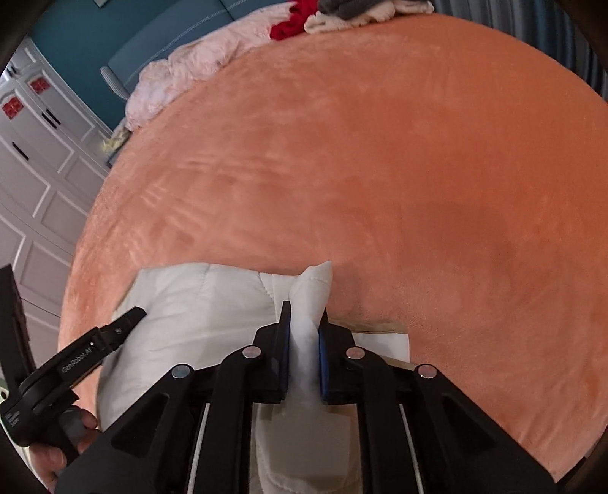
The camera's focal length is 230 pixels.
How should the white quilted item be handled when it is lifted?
Grip it gently and lift slowly.
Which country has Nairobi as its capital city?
Kenya.
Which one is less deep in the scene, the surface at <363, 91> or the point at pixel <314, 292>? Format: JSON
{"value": "point at pixel <314, 292>"}
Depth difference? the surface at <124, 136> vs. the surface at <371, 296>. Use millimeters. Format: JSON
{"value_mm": 1044}
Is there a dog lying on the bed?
No, there is no dog visible on the bed.
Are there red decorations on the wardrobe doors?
Yes, there are.
